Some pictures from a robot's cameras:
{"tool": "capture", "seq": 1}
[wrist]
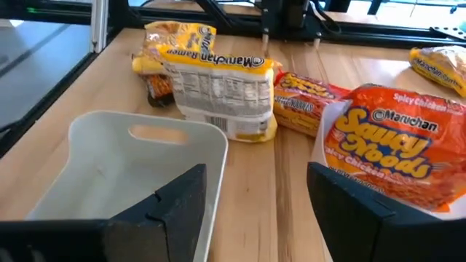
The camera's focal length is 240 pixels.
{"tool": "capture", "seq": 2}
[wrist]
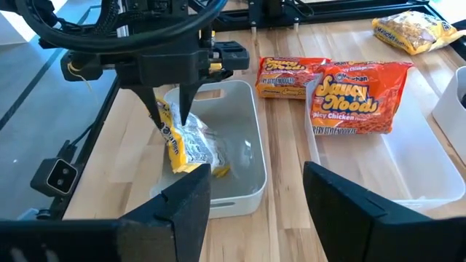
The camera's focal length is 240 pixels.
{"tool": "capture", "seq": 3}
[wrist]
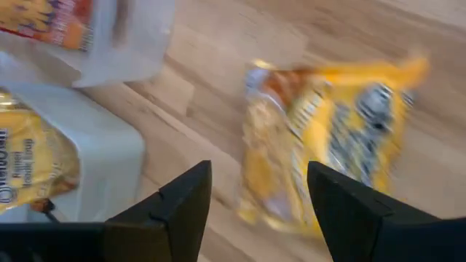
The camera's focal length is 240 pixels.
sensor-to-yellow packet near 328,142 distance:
155mm
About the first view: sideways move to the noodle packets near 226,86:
left by 22mm
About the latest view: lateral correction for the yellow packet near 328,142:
right by 49mm
